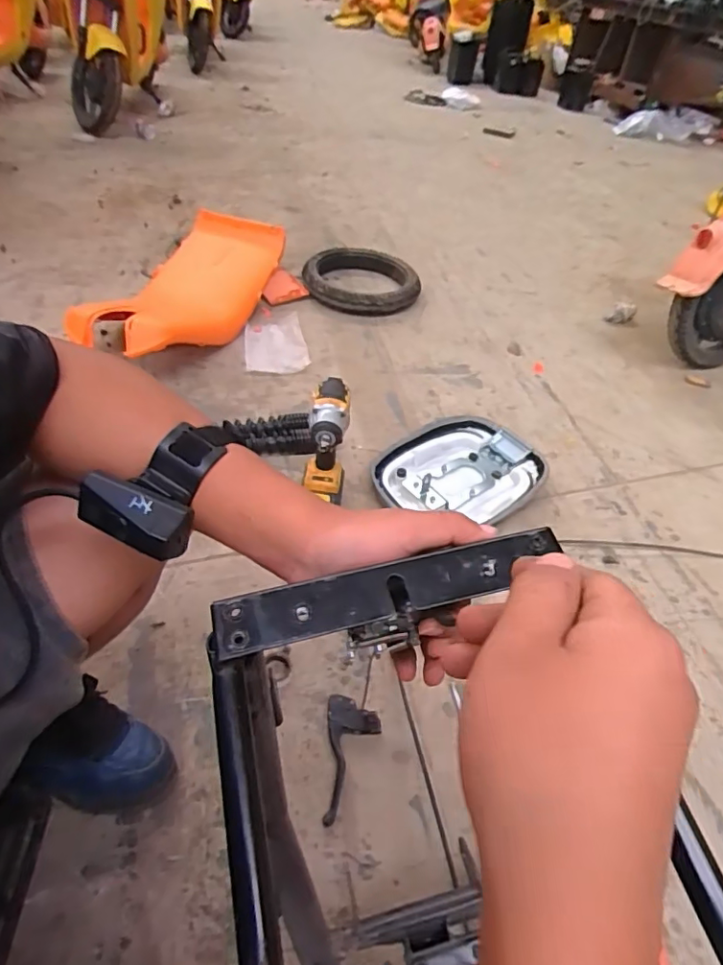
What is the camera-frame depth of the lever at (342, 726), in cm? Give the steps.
Edges: (337, 694), (331, 826)
Physical size across the line of sight ≈ 17.6 cm
Size in the image = √((337 − 331)² + (826 − 694)²) = 132 px
Focal length ≈ 540 px
Distance from the camera = focal length × physical size ÷ size in the image = 540 × 17.6 ÷ 132 = 72.0 cm
